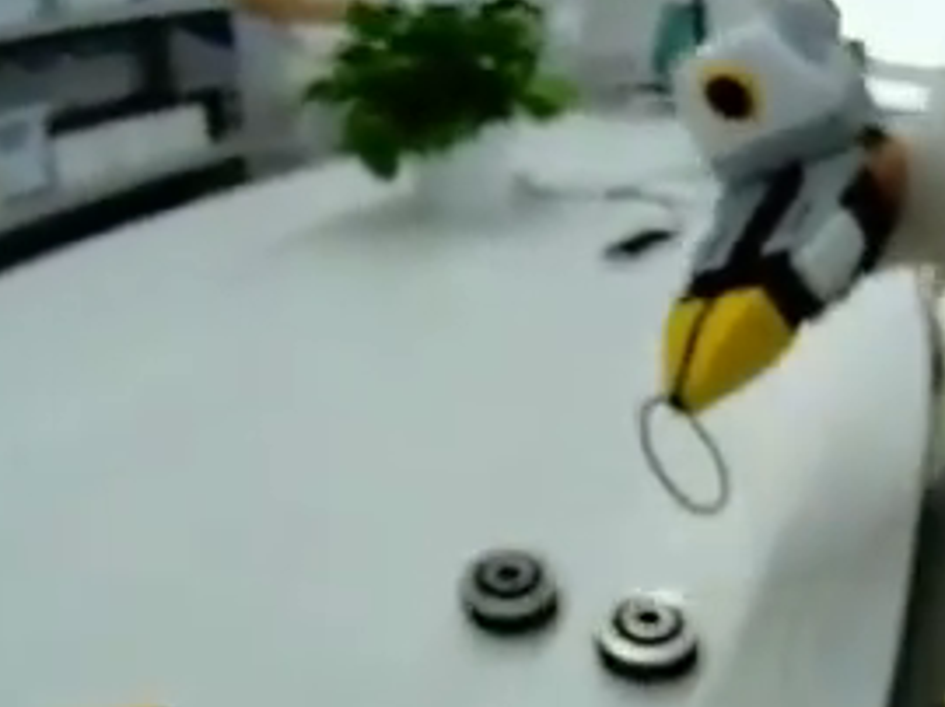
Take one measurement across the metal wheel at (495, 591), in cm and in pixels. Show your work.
Actual span ≈ 4.2 cm
Opposite edges: (460, 591), (558, 591)
Span in pixels = 558 - 460 = 98 px
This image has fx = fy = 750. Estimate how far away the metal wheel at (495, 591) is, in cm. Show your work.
Distance = focal length * actual span / span in pixels = 750 * 4.2 / 98 = 32.1 cm
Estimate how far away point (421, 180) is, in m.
0.968
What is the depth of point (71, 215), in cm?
236.6
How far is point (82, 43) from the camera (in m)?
2.213
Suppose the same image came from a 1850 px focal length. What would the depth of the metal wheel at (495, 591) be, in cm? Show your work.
Distance = focal length * actual span / span in pixels = 1850 * 4.2 / 98 = 79.3 cm
